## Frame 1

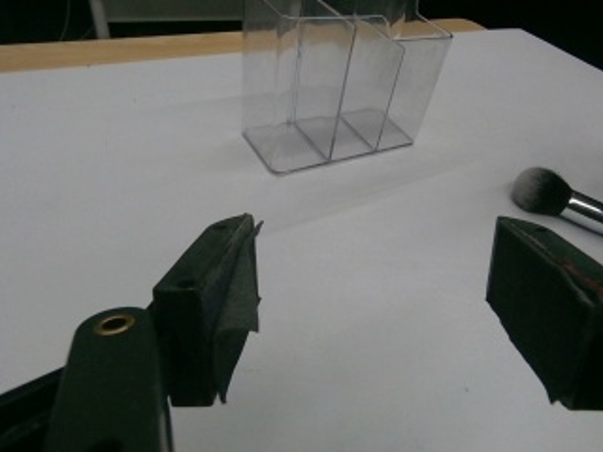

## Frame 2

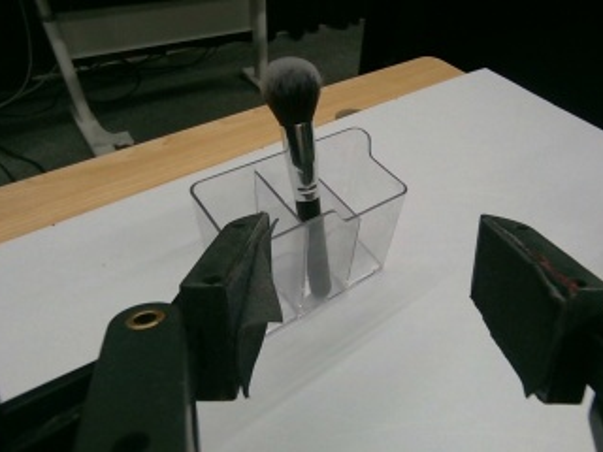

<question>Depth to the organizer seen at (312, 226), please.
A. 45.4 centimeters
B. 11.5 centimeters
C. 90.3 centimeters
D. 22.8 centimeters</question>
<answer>D</answer>
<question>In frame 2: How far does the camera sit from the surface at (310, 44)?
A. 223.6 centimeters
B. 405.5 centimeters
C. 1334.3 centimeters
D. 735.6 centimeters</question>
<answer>A</answer>
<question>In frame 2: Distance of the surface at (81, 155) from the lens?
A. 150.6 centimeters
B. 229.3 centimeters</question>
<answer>A</answer>
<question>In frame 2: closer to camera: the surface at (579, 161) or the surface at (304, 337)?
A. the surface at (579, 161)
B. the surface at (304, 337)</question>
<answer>B</answer>
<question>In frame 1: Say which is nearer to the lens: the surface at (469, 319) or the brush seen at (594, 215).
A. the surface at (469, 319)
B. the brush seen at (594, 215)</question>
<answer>A</answer>
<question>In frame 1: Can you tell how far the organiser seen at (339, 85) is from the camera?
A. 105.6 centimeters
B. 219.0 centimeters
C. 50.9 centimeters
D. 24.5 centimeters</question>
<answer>D</answer>
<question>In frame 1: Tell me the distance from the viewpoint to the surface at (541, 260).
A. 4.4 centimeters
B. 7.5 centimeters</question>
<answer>B</answer>
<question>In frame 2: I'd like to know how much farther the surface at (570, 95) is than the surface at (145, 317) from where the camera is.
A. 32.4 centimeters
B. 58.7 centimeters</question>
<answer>B</answer>
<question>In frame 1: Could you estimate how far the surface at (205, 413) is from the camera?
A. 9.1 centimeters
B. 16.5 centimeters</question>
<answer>B</answer>
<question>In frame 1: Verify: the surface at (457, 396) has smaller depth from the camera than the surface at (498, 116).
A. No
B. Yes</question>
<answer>B</answer>
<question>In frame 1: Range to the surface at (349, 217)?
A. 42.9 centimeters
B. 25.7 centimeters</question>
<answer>B</answer>
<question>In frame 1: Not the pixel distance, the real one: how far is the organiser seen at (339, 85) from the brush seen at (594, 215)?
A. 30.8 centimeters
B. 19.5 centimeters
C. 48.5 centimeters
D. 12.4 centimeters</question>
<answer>B</answer>
